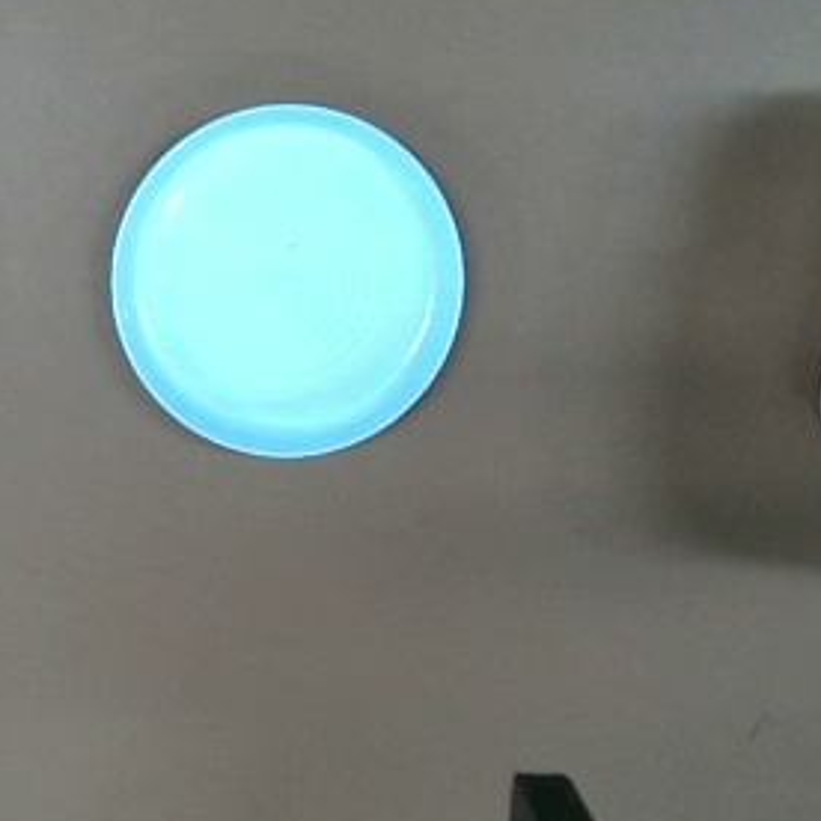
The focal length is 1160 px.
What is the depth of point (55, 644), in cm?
65.9
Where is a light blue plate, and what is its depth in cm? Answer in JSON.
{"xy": [287, 254], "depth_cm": 61.8}
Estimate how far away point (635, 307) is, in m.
0.63
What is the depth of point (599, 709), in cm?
66.1
